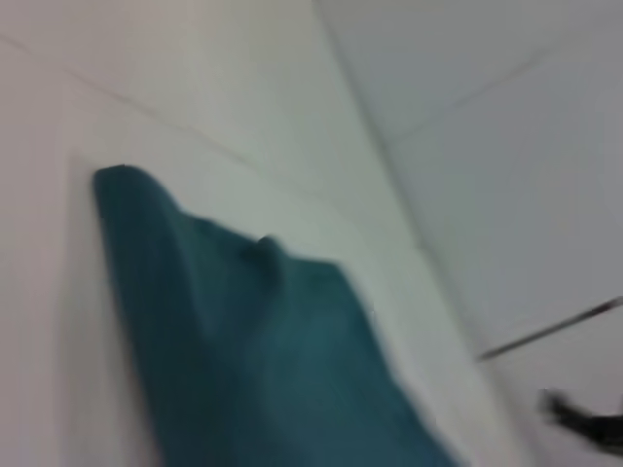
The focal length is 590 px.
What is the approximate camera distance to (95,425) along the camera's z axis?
0.860ft

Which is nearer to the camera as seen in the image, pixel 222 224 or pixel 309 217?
pixel 222 224

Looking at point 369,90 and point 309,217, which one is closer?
point 309,217

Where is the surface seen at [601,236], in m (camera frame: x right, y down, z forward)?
(0.401, -0.001, 0.812)

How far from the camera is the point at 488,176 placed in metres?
0.91

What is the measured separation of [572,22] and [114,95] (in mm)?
726

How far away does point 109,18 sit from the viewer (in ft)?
1.45

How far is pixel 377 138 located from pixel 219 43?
376 millimetres

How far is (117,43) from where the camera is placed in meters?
0.43

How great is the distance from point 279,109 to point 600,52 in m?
0.50

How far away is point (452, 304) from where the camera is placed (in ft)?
2.60

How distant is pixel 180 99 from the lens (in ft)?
1.53

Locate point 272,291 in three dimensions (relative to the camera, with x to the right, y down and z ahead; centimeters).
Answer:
(-2.3, 3.7, 40.9)

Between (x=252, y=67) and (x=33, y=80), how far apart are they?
1.032 feet

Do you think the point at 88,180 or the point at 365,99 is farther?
the point at 365,99

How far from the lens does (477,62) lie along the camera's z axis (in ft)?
3.07

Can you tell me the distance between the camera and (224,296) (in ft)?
1.20

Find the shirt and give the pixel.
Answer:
[254, 361]
